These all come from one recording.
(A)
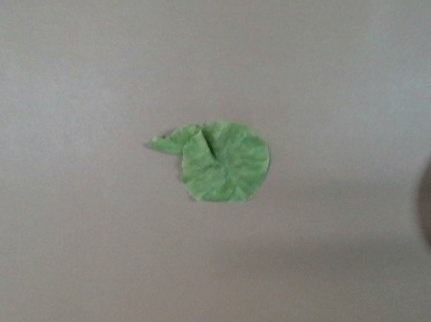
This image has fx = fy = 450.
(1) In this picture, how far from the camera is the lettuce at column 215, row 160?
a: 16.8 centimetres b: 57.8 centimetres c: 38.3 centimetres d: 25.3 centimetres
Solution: b
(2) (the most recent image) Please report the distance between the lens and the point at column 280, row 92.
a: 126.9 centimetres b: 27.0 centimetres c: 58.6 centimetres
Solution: c
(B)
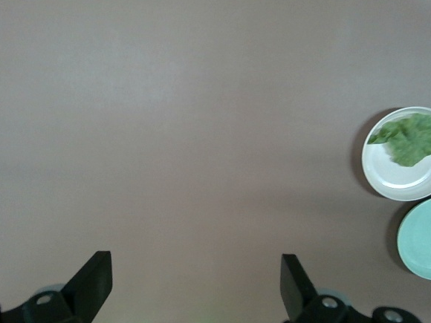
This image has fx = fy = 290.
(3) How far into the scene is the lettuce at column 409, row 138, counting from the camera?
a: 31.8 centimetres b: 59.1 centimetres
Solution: b
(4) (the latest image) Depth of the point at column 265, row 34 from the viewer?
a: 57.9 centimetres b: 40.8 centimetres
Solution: a
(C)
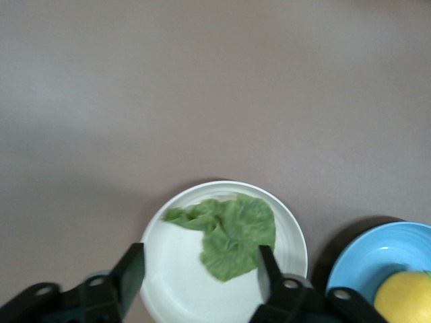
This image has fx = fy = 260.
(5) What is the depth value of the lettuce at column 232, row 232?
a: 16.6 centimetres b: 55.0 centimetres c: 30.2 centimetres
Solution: c
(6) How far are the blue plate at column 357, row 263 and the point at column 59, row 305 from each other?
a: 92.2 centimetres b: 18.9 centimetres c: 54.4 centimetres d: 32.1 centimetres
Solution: d
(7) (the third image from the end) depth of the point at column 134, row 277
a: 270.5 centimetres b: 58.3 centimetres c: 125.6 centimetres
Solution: b
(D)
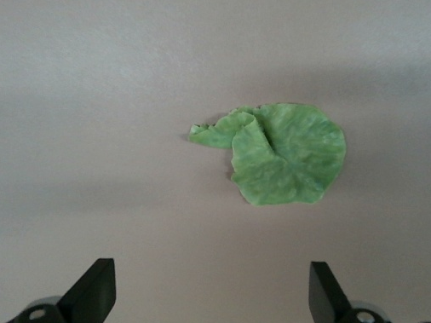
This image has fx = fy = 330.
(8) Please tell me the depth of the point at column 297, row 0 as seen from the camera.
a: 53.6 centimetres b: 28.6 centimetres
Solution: b
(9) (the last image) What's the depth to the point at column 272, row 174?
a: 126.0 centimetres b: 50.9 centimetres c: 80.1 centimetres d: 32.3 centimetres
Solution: d
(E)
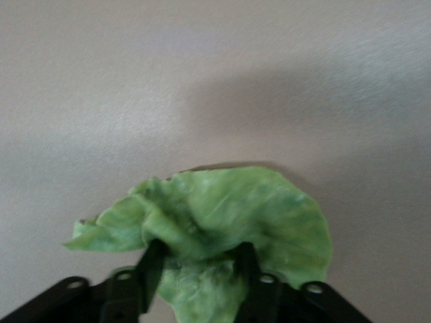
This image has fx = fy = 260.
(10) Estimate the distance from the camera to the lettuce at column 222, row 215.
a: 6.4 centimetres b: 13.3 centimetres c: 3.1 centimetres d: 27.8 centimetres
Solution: b
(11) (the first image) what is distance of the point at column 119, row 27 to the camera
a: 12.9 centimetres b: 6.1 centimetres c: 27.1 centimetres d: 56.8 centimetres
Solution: d
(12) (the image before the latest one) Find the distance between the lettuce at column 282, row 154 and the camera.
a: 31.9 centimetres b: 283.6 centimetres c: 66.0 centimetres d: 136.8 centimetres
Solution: a
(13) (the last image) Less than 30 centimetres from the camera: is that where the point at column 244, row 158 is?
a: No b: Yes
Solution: b
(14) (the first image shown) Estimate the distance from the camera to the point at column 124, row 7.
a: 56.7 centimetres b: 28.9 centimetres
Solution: a
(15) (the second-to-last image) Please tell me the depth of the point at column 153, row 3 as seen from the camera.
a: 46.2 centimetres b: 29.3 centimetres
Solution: b
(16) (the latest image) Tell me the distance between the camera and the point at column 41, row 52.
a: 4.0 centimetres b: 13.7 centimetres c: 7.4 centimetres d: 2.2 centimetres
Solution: b
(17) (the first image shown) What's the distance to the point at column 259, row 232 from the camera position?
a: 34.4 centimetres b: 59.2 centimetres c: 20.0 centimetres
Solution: b
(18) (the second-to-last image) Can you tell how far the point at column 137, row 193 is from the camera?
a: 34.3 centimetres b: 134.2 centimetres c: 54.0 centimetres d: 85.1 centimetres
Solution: a
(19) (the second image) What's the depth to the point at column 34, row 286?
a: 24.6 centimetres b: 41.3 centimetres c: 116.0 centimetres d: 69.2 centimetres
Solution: d
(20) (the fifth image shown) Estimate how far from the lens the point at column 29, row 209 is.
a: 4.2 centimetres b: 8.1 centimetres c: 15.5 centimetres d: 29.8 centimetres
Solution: c
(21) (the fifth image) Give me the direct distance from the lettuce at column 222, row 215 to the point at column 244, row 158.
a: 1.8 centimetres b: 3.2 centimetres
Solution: b
